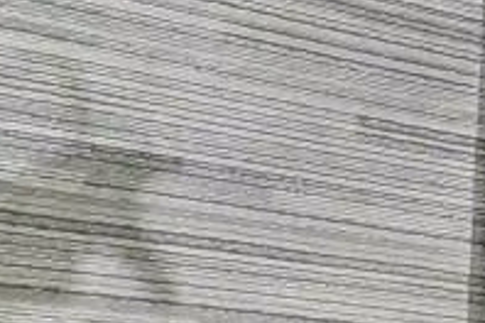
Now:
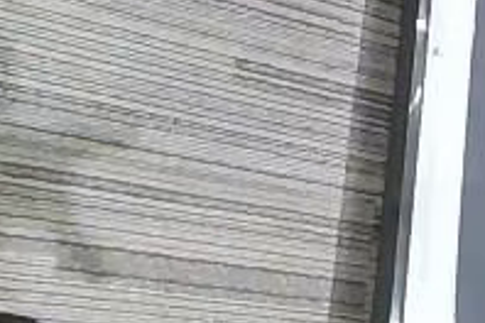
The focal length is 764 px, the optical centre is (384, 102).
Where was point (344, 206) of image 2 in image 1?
[473, 261]
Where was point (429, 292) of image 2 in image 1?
out of view
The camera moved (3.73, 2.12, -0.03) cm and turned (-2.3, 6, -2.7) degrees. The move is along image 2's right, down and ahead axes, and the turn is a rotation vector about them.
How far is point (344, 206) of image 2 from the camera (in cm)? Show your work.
In image 1: (473, 261)
Lens distortion: small
With the camera's turn undone = (473, 261) rotated by (2.3, -6, 2.7) degrees = (385, 230)
Shift in x = 385 − 344 = 41 px
Pixels from centre = 385 − 384 = 1 px
Depth = (focal length × move right − pixels from centre × move ahead) ÷ shift = (764 × 3.73 − 1 × (-0.03)) ÷ 41 = (2849.72 − (-0.03)) ÷ 41 = 2849.75 ÷ 41 = 69.5 cm
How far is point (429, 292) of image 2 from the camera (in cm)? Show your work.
In image 1: out of view, so can't triangulate
Depth by eye ≈ 54.7 cm
